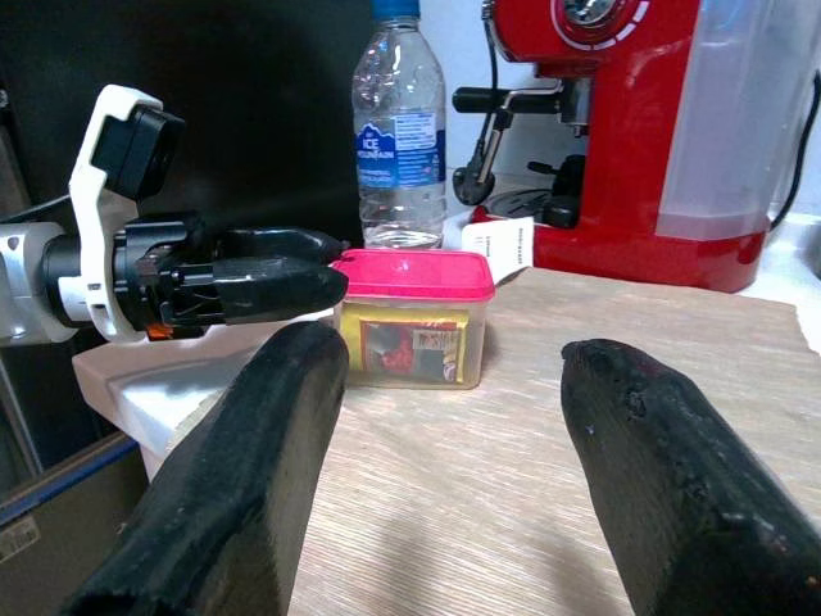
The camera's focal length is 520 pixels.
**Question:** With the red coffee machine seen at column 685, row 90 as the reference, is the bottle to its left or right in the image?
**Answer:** left

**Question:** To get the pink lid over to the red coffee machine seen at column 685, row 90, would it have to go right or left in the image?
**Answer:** right

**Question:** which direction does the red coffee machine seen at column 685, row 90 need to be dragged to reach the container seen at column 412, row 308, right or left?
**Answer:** left

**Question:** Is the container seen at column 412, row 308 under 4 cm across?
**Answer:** No

